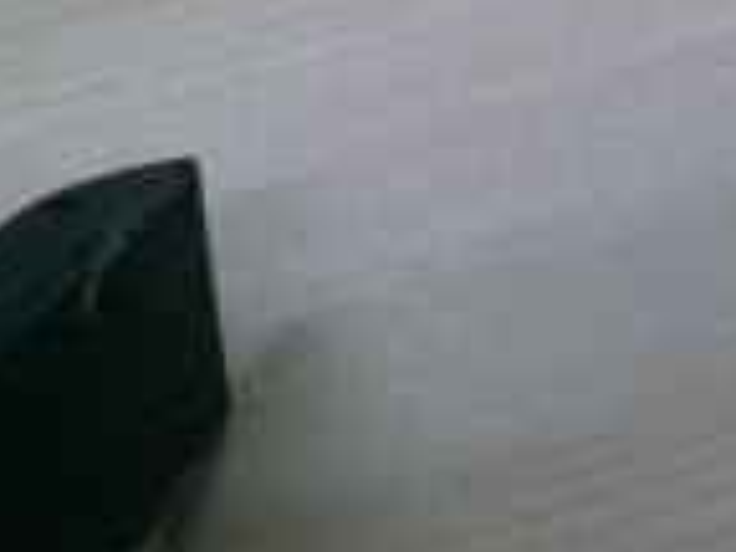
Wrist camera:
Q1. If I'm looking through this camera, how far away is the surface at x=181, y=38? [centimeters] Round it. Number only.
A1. 12

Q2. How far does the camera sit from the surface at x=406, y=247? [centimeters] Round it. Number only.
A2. 11

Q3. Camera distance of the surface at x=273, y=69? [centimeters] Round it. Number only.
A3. 12

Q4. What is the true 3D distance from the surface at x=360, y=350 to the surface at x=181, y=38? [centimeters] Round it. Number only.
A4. 4

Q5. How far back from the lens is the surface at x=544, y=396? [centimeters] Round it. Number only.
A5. 10

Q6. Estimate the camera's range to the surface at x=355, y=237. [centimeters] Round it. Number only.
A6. 11

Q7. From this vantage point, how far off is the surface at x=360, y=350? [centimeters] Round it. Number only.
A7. 11

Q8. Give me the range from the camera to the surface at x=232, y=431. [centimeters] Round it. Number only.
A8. 11

